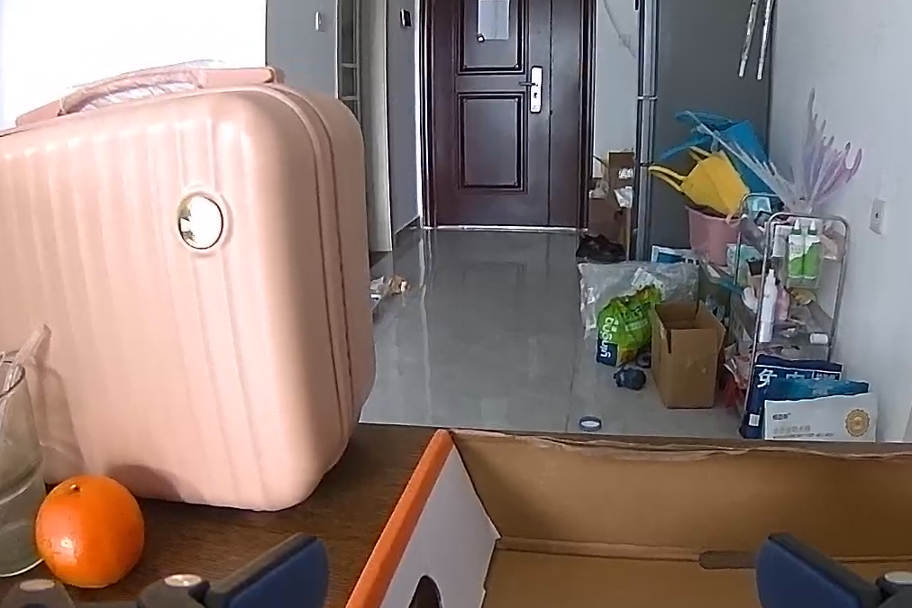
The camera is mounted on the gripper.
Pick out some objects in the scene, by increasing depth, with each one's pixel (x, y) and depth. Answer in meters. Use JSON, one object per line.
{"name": "orange fruit", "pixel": [90, 530], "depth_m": 0.280}
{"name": "brown cardboard carton", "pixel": [688, 340], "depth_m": 2.104}
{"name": "brown cardboard carton", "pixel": [620, 166], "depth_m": 3.790}
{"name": "brown cardboard carton", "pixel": [606, 219], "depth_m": 4.039}

